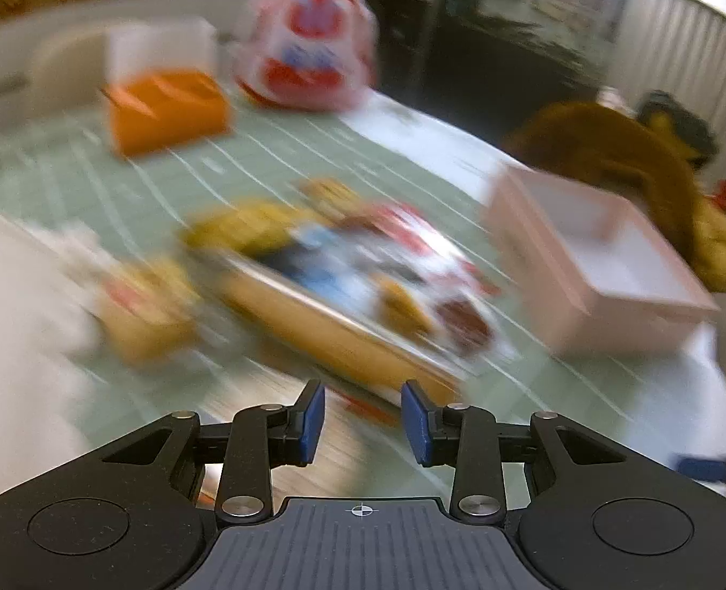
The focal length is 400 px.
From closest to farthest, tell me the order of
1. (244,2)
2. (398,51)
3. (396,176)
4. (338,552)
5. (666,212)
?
(338,552) → (396,176) → (666,212) → (244,2) → (398,51)

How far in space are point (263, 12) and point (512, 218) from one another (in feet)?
1.44

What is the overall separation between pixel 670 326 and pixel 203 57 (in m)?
0.59

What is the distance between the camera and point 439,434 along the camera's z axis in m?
0.10

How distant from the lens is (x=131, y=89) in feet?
1.19

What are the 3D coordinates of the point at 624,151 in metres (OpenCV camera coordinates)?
(0.556, -0.304, 0.682)

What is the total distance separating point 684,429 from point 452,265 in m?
0.27

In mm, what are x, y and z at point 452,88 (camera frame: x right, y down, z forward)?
(535, -1228, 2135)

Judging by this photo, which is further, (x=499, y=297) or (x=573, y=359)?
(x=499, y=297)

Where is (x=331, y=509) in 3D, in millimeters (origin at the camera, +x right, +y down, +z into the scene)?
(-5, 36, 61)

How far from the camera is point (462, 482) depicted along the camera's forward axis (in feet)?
0.23

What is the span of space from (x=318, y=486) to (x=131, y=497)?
0.14 meters

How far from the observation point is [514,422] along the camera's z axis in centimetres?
24.2

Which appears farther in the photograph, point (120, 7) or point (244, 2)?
point (244, 2)

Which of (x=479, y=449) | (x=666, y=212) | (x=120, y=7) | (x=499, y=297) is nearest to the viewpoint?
(x=479, y=449)

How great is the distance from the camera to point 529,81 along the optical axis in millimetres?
1768

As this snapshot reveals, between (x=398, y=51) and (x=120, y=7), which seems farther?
(x=398, y=51)

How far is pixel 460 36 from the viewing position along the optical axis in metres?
1.91

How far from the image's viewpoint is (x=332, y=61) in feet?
1.69

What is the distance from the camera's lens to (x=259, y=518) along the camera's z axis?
0.06 metres

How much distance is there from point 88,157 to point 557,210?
56.2cm

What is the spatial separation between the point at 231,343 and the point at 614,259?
0.44 m

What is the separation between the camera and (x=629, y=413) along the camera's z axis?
0.26m
